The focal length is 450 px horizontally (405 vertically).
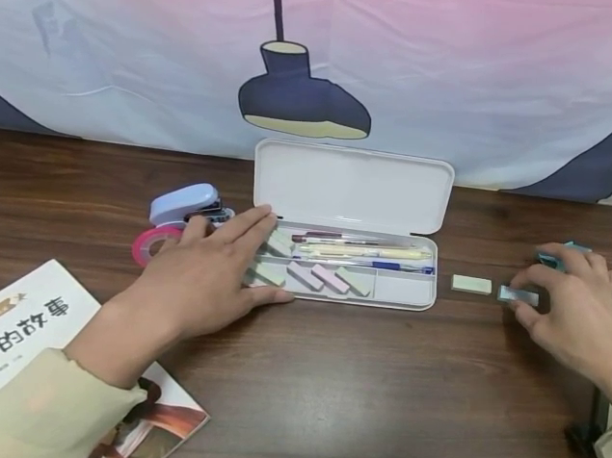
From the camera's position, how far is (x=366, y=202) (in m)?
0.48

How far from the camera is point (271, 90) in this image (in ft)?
1.19

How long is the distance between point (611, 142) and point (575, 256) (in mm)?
122

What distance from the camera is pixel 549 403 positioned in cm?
40.3

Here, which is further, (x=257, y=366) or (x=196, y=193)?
(x=196, y=193)

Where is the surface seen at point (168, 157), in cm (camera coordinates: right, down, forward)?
(-15.4, -9.0, 55.9)

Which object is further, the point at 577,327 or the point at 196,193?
the point at 196,193

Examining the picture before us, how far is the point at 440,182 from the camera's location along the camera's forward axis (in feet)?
1.51

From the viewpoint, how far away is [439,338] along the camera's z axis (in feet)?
1.45

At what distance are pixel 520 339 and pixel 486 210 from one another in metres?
0.18

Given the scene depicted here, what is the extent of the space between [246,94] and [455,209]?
0.944ft

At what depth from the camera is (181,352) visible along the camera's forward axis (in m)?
0.44

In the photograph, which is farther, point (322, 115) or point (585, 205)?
point (585, 205)

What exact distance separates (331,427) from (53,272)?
30.6 cm

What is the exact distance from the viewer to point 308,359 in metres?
0.43

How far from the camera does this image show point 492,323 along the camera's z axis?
45.0 cm

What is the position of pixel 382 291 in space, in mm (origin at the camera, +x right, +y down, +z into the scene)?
(79, 72, 460)

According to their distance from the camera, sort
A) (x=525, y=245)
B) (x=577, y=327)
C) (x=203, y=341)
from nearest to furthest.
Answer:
(x=577, y=327) → (x=203, y=341) → (x=525, y=245)

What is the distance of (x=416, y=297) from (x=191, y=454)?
0.844ft

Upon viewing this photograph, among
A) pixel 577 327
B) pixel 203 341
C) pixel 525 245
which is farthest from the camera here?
pixel 525 245

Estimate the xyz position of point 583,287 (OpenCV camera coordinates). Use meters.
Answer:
(0.234, 0.055, 0.351)

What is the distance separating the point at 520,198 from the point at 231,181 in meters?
0.35

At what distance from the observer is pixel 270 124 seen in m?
0.43
